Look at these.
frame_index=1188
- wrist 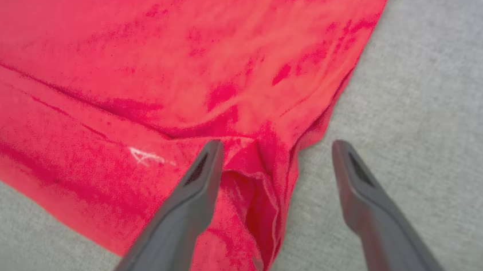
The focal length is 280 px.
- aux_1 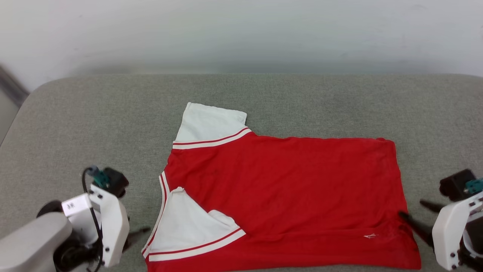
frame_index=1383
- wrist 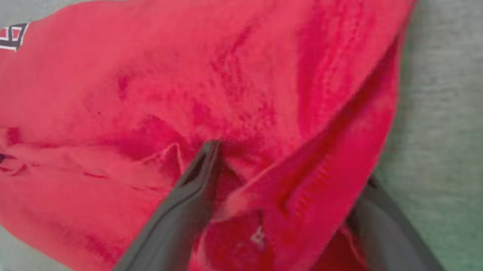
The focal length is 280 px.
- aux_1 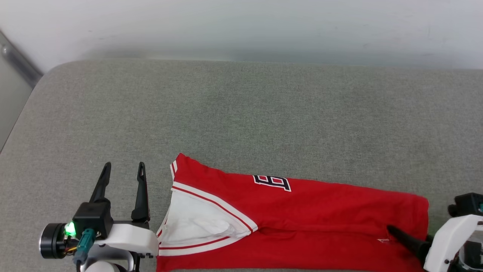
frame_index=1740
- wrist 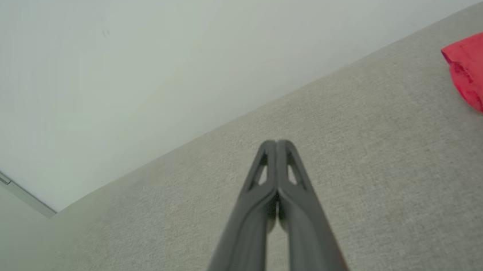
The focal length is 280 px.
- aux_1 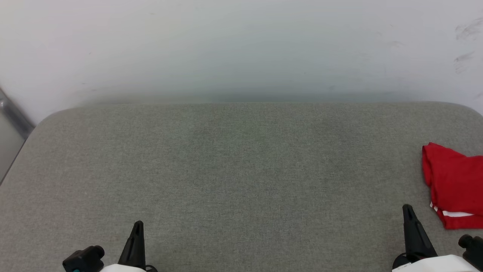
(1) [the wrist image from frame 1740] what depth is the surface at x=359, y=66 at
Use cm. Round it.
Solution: The surface at x=359, y=66 sits 40 centimeters from the camera.
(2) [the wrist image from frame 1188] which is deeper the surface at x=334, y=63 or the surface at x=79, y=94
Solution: Out of the surface at x=334, y=63 and the surface at x=79, y=94, the one further from the camera is the surface at x=79, y=94.
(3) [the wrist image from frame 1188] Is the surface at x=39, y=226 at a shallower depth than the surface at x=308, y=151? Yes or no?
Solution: no
